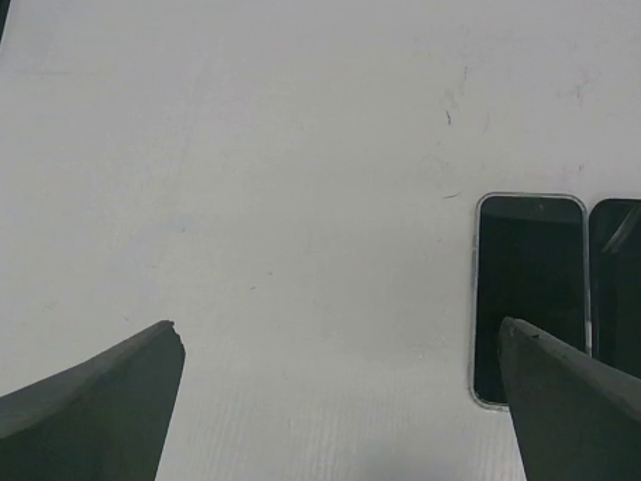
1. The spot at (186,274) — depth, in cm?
Looks like 41.9 cm.
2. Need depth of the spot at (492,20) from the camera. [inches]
It's about 18.1 in away.
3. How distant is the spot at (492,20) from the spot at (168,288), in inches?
Around 13.4 in.
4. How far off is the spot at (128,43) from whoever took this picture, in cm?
I'd estimate 52.6 cm.
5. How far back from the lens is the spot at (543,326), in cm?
Roughly 34.8 cm.
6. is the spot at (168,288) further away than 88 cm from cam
nope
